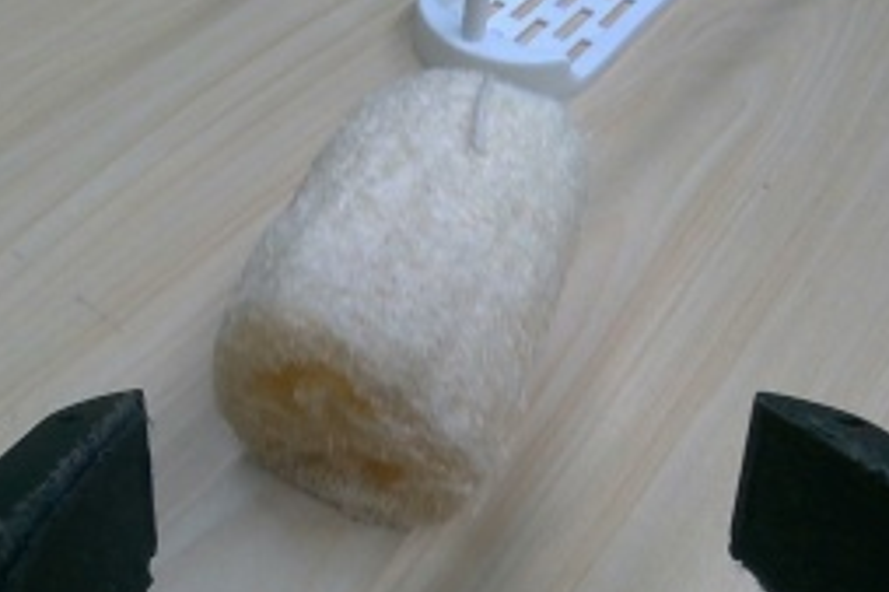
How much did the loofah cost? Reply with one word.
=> Unknown
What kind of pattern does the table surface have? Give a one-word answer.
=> Woodgrain
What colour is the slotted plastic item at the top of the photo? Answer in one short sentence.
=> The slotted plastic item is white.
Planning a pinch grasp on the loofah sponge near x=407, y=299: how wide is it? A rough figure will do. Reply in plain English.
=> I'd say 0.06m.
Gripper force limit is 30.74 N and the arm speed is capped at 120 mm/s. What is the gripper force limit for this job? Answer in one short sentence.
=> The gripper force limit is 30.74 N.
